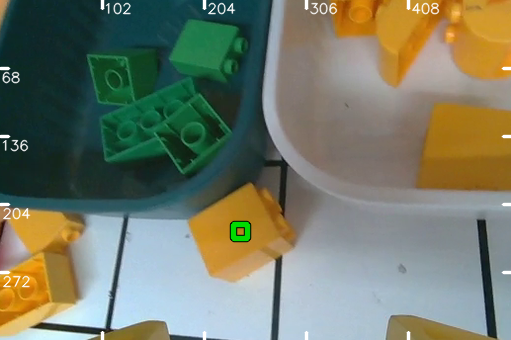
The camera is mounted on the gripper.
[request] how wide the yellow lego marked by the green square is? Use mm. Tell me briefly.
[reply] 44 millimeters wide.
